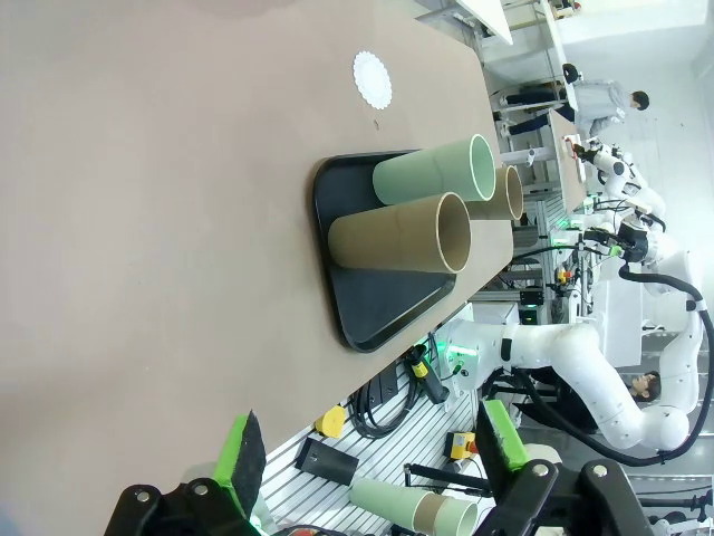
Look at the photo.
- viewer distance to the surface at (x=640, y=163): 402.1 centimeters
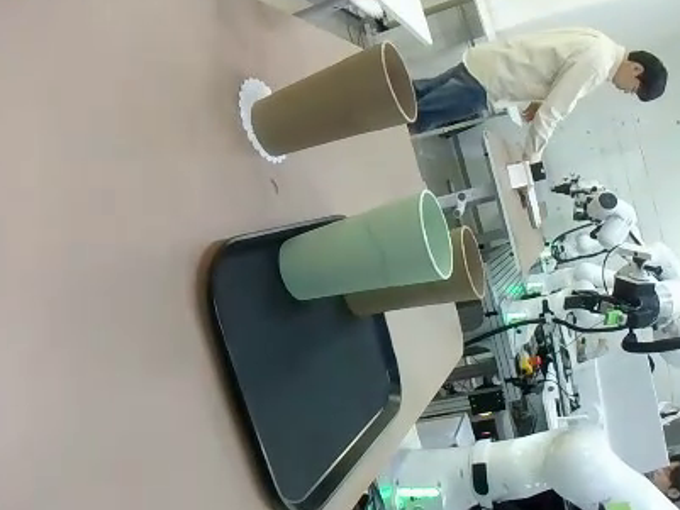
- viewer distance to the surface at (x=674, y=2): 370.2 centimeters
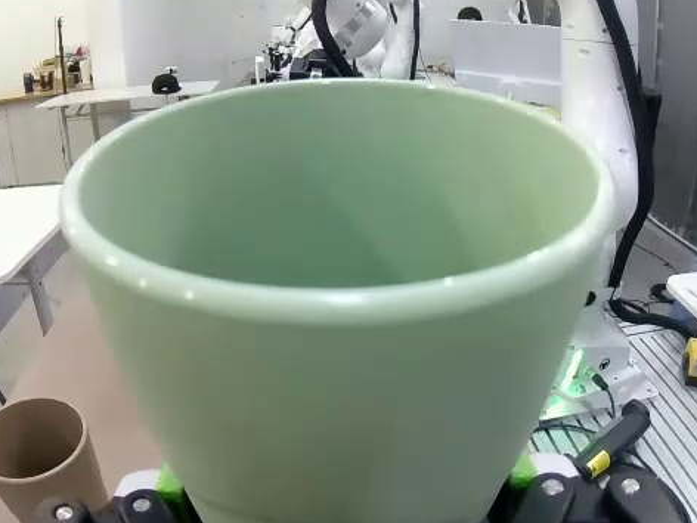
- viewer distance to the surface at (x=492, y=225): 10.6 centimeters
